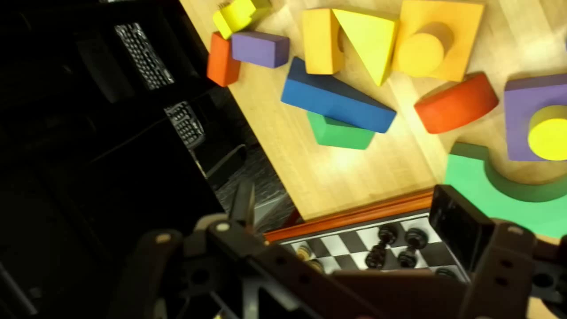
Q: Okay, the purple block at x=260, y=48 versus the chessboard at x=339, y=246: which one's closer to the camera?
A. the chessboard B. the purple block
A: B.
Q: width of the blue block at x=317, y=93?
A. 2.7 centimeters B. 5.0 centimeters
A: B.
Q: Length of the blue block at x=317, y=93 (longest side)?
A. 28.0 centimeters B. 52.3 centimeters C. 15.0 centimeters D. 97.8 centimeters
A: C.
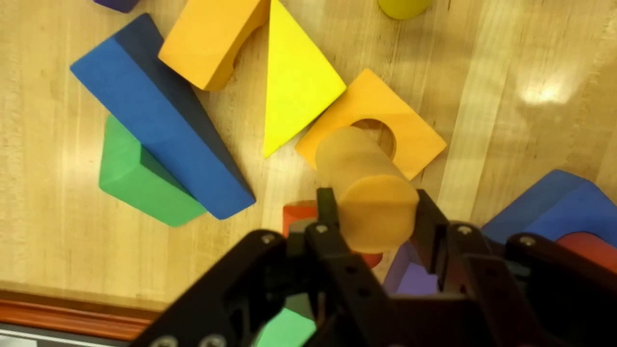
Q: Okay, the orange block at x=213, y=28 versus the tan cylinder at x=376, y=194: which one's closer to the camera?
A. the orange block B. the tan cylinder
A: B.
